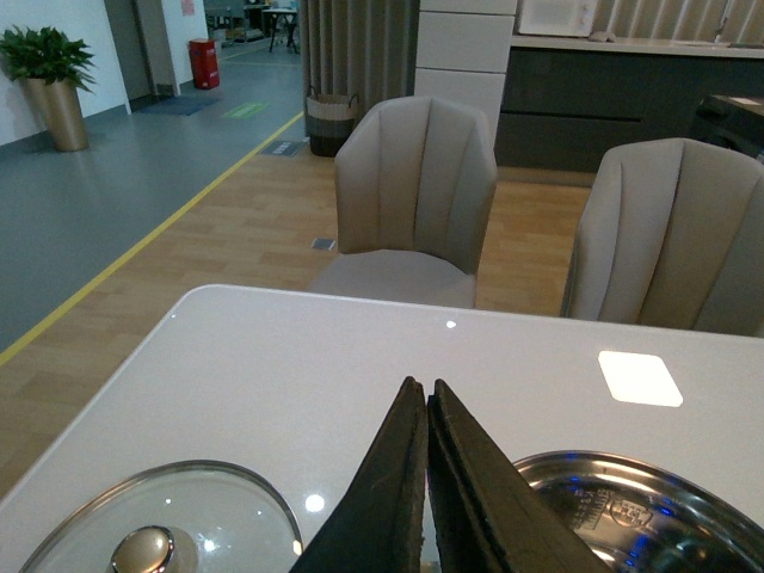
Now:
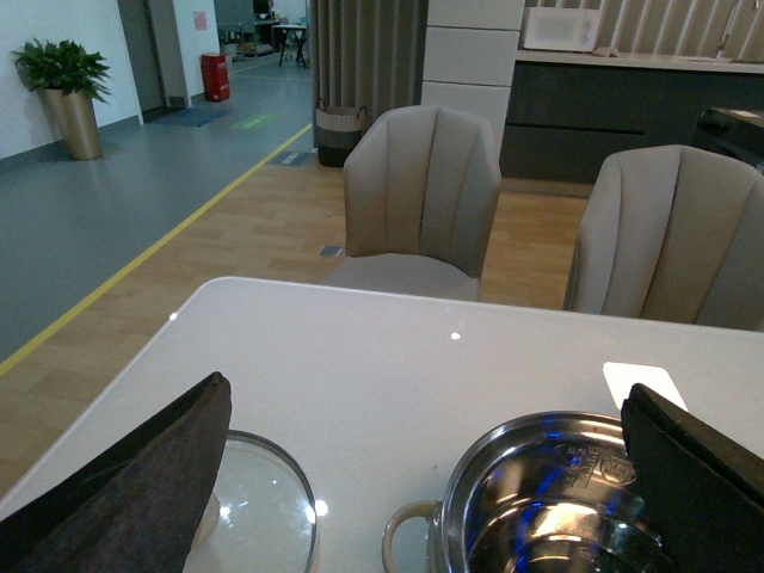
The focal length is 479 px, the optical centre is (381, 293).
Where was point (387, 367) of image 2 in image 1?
[380, 383]
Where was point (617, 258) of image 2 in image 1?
[617, 256]
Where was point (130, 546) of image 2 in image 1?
on the gripper
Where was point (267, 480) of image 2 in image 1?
[252, 516]
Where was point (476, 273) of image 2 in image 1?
[472, 270]
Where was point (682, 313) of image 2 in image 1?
[682, 311]
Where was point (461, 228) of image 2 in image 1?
[456, 224]
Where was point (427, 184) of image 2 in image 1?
[421, 178]
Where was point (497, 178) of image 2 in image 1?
[492, 172]
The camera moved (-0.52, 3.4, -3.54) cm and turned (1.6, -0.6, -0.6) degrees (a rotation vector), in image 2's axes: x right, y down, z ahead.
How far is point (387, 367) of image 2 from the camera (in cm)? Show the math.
In image 1: (380, 383)
Lens distortion: small
With the camera's turn undone = (380, 383) rotated by (-1.6, 0.6, 0.6) degrees = (384, 397)
Disparity in y = 397 − 367 = 30 px
Pixels from centre = 397 − 293 = 104 px
Depth = (focal length × move down − pixels from centre × move ahead) / disparity = (479 × 3.4 − 104 × (-3.54)) / 30 = (1628.6 − (-368.16)) / 30 = 1996.76 / 30 = 66.6 cm
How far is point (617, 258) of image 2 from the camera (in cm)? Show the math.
In image 1: (617, 256)
Lens distortion: small
With the camera's turn undone = (617, 256) rotated by (-1.6, 0.6, 0.6) degrees = (623, 272)
Disparity in y = 272 − 258 = 14 px
Pixels from centre = 272 − 293 = -21 px
Depth = (focal length × move down − pixels from centre × move ahead) / disparity = (479 × 3.4 − (-21) × (-3.54)) / 14 = (1628.6 − 74.34) / 14 = 1554.26 / 14 = 111.0 cm
